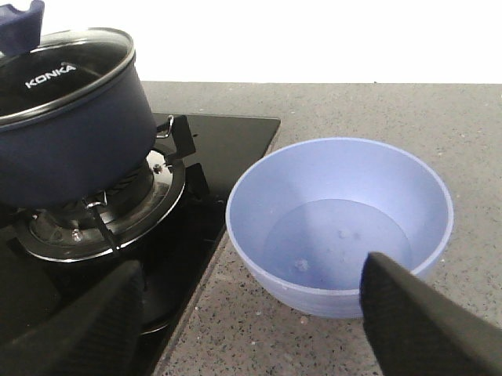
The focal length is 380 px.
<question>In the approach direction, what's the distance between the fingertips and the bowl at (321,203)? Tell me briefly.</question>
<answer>The bowl at (321,203) is 21.0 centimeters ahead.</answer>
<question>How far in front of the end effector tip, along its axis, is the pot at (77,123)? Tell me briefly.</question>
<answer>The pot at (77,123) is 18.2 centimeters ahead.</answer>
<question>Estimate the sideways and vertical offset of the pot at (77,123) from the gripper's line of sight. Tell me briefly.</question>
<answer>Shift 12.7 centimeters left and 1.1 centimeters up.</answer>
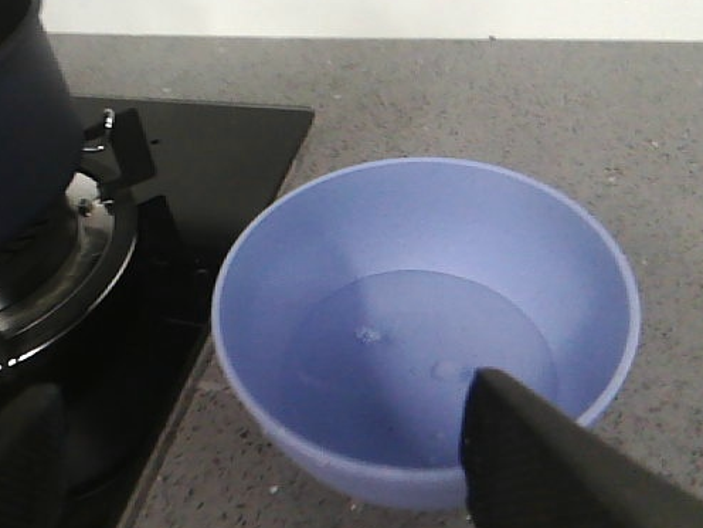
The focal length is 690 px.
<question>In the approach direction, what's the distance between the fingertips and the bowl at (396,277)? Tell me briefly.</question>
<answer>The bowl at (396,277) is 20.1 centimeters ahead.</answer>
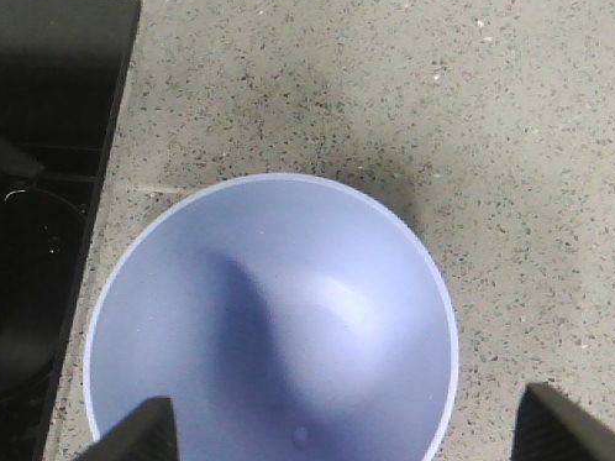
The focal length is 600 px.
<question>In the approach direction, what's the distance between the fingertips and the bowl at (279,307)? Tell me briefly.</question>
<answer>The bowl at (279,307) is 18.2 centimeters ahead.</answer>
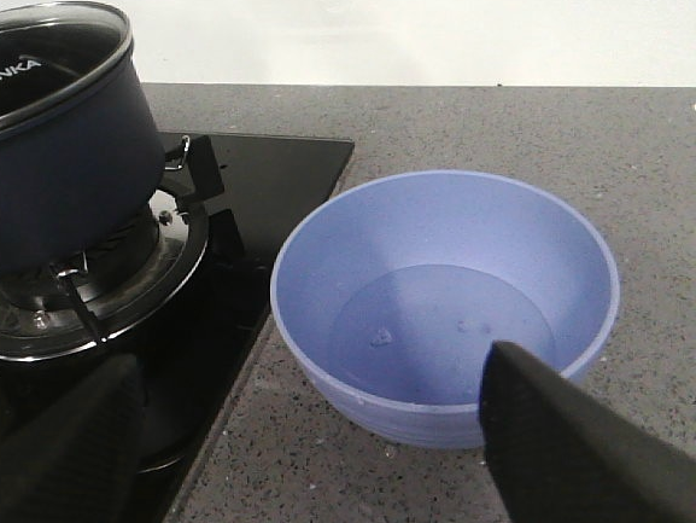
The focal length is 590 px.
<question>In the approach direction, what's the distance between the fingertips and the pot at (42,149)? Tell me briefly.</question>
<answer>The pot at (42,149) is 18.1 centimeters ahead.</answer>
